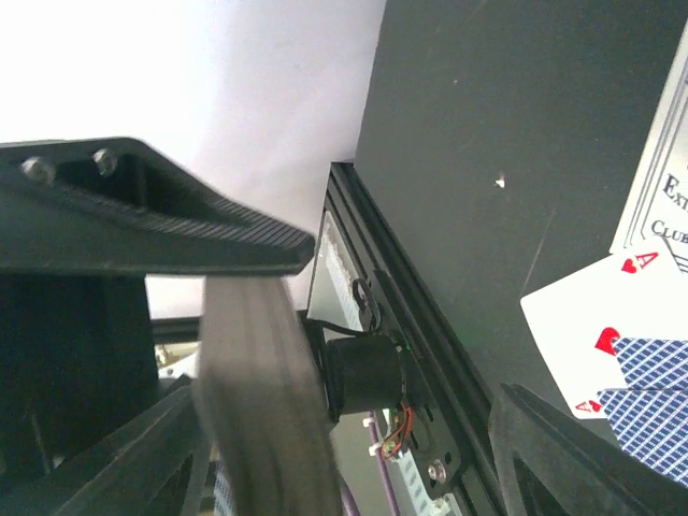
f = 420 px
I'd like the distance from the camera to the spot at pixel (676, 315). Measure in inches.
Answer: 5.6 in.
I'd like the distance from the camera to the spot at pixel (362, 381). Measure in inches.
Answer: 13.0 in.
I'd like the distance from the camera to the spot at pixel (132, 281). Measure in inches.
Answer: 5.4 in.
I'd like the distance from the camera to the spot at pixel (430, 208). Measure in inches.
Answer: 13.0 in.
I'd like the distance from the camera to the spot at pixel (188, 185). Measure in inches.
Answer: 4.7 in.
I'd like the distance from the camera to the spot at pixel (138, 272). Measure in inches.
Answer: 3.4 in.
